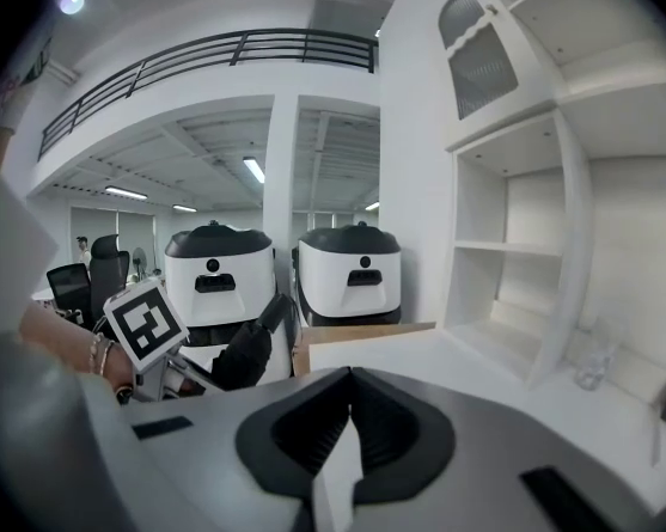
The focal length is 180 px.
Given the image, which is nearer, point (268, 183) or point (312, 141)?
point (268, 183)

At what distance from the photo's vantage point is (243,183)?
424.0 centimetres

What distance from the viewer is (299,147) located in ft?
8.47

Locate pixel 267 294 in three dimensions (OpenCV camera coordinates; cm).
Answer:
(-31.2, 13.3, 82.9)

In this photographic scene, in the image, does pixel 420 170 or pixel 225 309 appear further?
pixel 420 170

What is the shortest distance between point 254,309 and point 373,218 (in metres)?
4.95

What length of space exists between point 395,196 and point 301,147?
2.12 meters

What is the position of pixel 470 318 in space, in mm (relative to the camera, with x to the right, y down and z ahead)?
(409, 155, 433)

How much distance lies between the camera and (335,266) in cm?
77.4

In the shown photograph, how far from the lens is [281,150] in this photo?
1.38 metres

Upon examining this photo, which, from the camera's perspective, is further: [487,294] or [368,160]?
[368,160]

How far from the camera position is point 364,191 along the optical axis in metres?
4.86

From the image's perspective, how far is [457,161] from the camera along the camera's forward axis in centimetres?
36.0

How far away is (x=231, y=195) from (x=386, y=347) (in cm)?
597.1

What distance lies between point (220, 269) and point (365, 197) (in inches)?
193.32

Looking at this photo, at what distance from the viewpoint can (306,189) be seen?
4691mm

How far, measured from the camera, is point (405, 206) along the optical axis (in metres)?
1.09
